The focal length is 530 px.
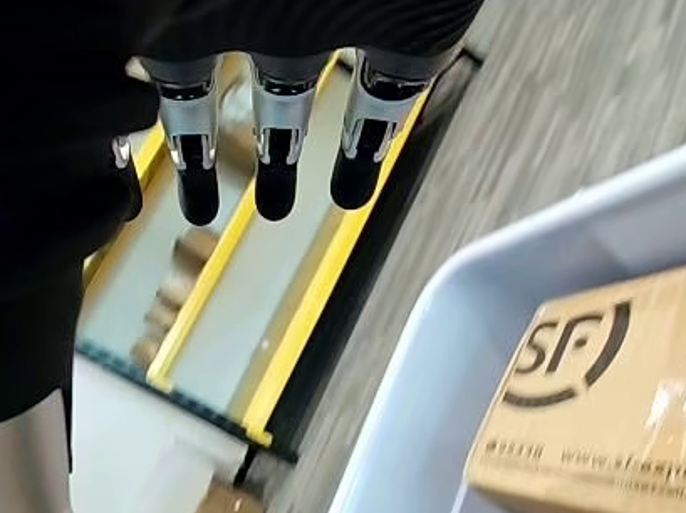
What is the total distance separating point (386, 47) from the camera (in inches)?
3.75

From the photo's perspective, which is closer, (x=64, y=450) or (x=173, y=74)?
(x=64, y=450)

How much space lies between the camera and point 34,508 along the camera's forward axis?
6.7 centimetres

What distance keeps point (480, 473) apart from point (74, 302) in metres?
0.308

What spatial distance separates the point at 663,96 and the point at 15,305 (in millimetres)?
1058

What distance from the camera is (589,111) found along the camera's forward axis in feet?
3.489

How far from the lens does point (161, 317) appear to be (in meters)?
1.335

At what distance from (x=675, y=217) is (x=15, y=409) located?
33.0cm

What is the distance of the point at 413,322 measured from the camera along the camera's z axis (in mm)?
406

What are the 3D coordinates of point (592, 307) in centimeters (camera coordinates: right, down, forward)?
(13.7, 3.0, 32.6)

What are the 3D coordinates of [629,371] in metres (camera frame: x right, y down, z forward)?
(0.135, 0.057, 0.280)

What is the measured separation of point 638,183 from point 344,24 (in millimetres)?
275

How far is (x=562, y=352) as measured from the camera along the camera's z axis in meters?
0.325

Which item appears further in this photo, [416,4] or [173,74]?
[173,74]

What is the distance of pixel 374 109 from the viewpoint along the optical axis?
14.5cm

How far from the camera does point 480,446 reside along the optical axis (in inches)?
13.14

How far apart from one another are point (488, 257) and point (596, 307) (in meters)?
0.091

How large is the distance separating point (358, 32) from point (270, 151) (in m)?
0.083

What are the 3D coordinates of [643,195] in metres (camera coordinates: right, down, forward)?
(0.154, -0.030, 0.317)

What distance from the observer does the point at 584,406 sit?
0.949ft
